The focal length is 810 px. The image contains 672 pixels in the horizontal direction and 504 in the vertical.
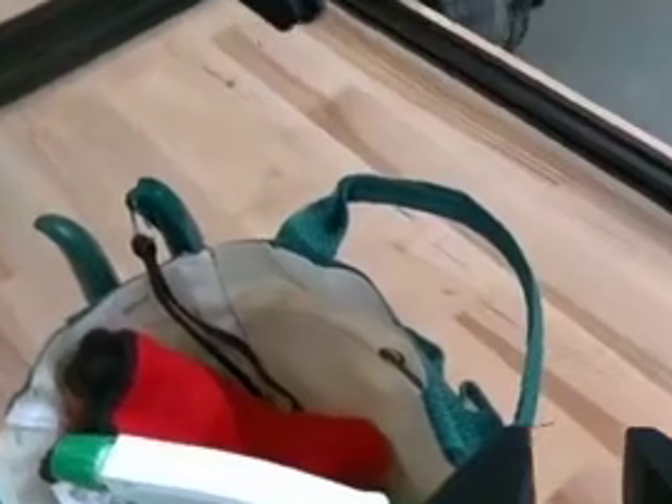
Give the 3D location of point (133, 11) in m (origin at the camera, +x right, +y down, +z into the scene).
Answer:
(-0.155, -0.191, 0.712)

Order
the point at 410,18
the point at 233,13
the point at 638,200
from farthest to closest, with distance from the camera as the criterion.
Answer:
the point at 233,13 > the point at 410,18 > the point at 638,200

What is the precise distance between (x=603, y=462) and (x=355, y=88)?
33.8 cm

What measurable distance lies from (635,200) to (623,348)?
0.353ft

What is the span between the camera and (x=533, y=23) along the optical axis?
6.758ft

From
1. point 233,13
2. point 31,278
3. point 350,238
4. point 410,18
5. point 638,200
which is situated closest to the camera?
point 638,200

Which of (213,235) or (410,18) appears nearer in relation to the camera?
(213,235)

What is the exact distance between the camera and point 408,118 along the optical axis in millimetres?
567

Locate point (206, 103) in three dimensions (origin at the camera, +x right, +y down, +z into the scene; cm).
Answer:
(-8.9, -10.6, 62.9)

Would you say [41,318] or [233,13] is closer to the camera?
[41,318]

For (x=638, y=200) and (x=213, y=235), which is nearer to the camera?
(x=638, y=200)

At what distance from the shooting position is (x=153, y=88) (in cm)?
65.8

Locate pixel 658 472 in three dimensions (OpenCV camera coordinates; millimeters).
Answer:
(34, 24, 81)

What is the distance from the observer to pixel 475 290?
455mm

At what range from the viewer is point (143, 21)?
2.341ft

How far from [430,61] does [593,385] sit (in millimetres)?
297

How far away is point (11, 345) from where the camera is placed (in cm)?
51.7

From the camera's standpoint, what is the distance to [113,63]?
0.690 m

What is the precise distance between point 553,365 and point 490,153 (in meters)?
0.170

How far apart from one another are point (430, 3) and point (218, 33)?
0.170 m

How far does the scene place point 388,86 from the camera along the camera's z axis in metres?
0.595

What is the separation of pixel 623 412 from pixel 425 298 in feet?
0.432

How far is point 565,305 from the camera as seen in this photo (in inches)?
17.02
